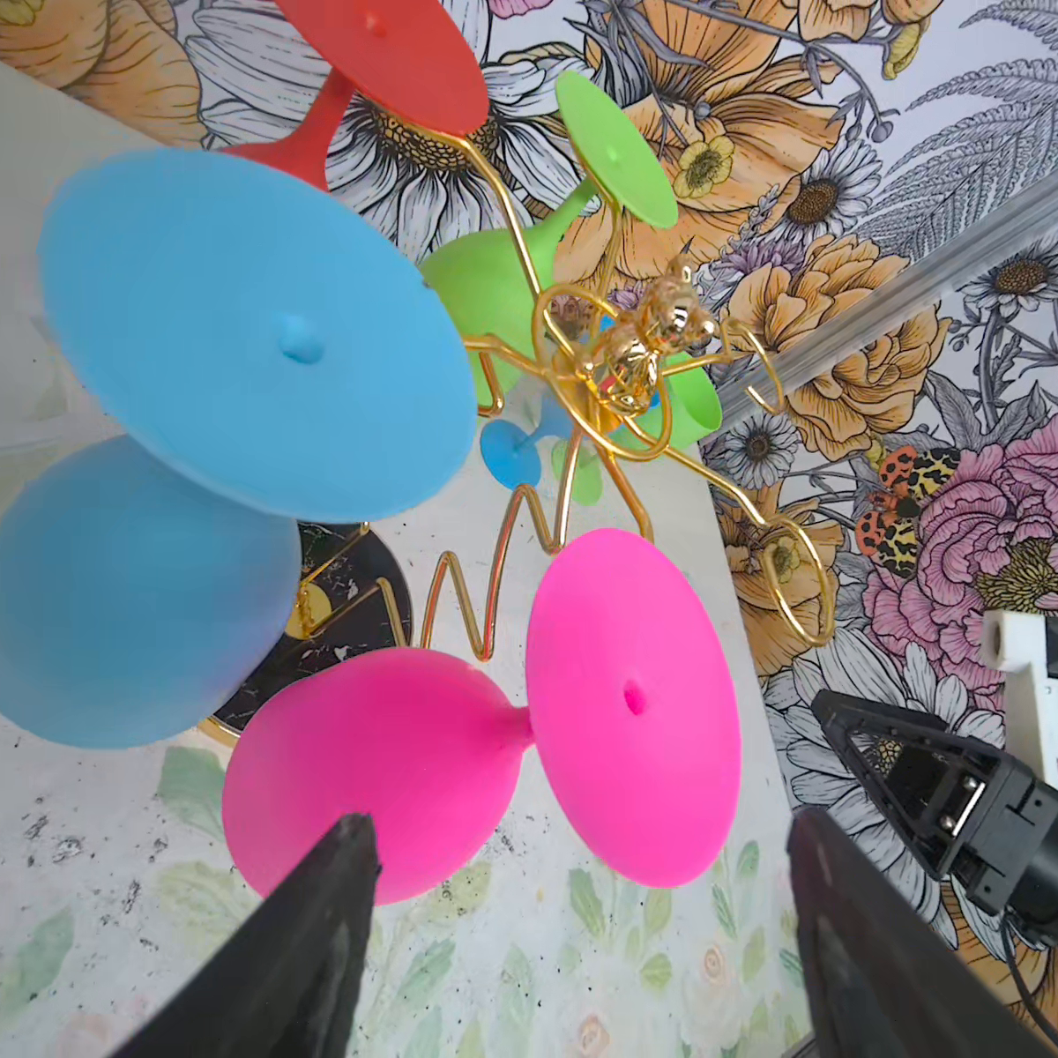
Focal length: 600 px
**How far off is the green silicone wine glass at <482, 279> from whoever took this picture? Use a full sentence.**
The green silicone wine glass at <482, 279> appears at a camera distance of 29.7 centimetres.

